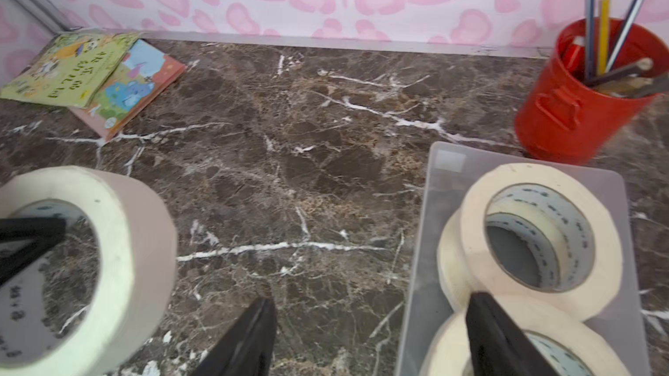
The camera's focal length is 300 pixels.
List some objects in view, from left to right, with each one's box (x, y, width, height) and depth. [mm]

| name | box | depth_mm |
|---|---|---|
| orange children's book | [70, 39, 116, 101] | 467 |
| dark pencil | [585, 57, 68, 30] | 218 |

